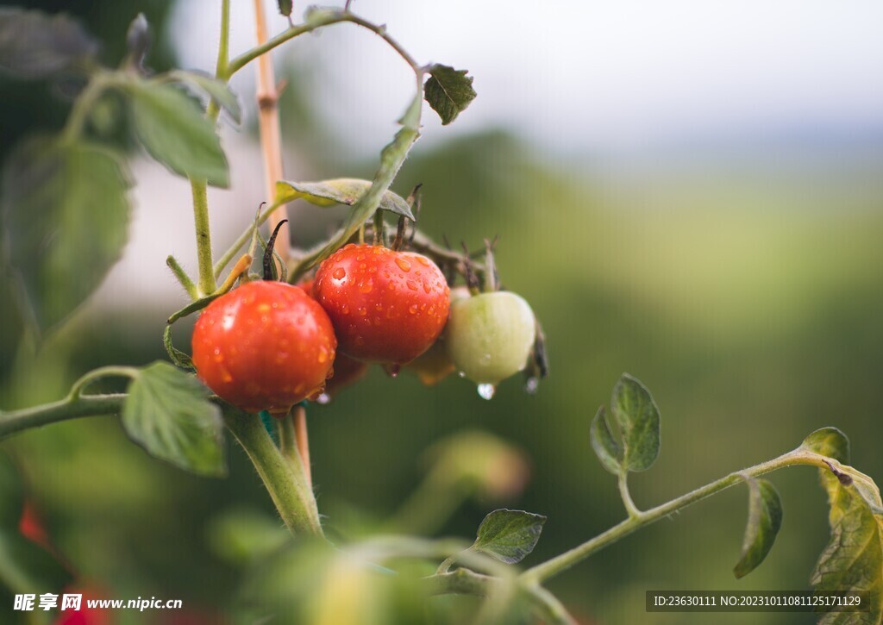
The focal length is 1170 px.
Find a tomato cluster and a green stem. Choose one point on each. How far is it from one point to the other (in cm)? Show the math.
Tomato cluster: at (357, 331), depth ≈ 29.9 cm
Green stem: at (664, 512), depth ≈ 27.1 cm
Difference across the image ≈ 8.4 cm
Depth difference = 29.9 - 27.1 = 2.8 cm
Straight-line distance = √(difference across the image² + depth difference²) = √(8.4² + 2.8²) = 8.9 cm
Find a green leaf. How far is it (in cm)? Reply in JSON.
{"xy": [377, 184], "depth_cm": 26.2}
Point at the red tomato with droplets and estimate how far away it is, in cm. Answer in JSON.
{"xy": [263, 346], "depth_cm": 27.4}
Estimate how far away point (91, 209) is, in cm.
24.1
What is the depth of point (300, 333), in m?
0.28
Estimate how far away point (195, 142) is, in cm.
24.2
